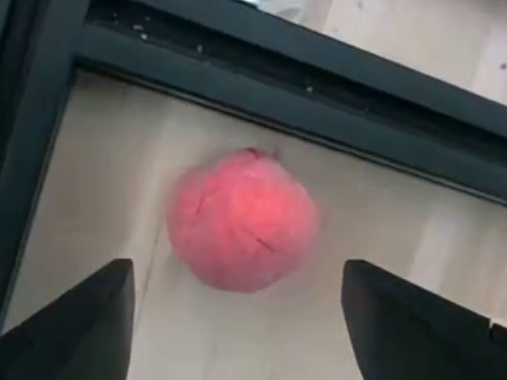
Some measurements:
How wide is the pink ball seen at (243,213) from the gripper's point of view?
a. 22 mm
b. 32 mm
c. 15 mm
b
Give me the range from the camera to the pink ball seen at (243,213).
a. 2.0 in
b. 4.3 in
b
